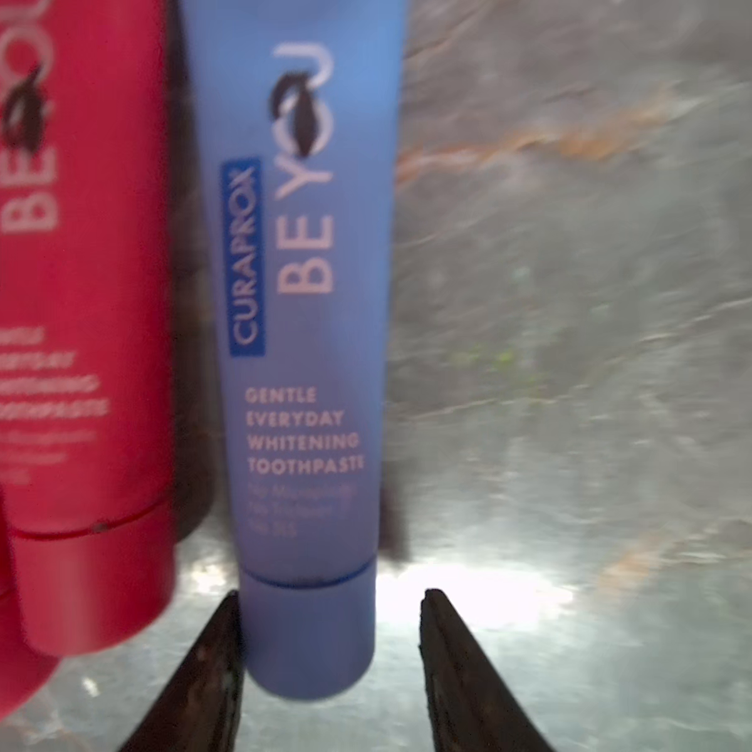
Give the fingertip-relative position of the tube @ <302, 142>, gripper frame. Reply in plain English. 0.5 centimeters to the left, 8.8 centimeters up and 1.1 centimeters forward to get there.
